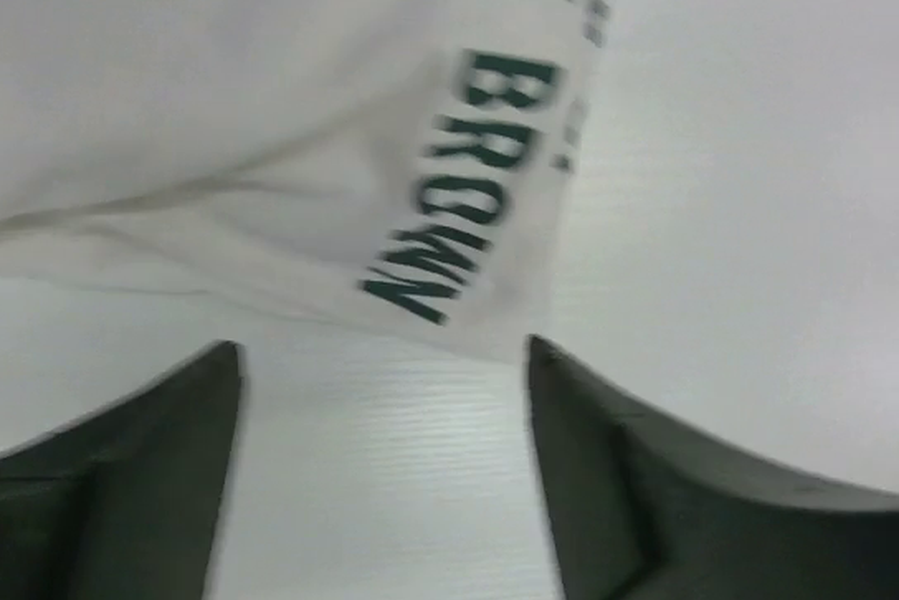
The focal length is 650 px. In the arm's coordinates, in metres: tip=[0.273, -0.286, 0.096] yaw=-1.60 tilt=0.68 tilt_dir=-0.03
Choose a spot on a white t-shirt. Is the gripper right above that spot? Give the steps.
White t-shirt: at (288, 95)
Where the gripper would land: (385, 291)
Offset right in the picture ≈ -0.024 m
Offset up in the picture ≈ 0.061 m
Picture right, in the arm's axes = (cos(yaw), sin(yaw)) = (cos(-1.60), sin(-1.60)) = (-0.029, -1.000)
Picture up, in the arm's axes = (-sin(yaw), cos(yaw)) = (1.000, -0.029)
Move = offset right × picture right + offset up × picture up = -0.024 × (-0.029, -1.000) + 0.061 × (1.000, -0.029) = (0.062, 0.022) m
Goal = tip + move = (0.273, -0.286) + (0.062, 0.022) = (0.335, -0.264) m
Distance to move = √(0.062² + 0.022²) = 0.066 m
Lined up (within 0.02 m)? 0.066 ≥ 0.02, so no
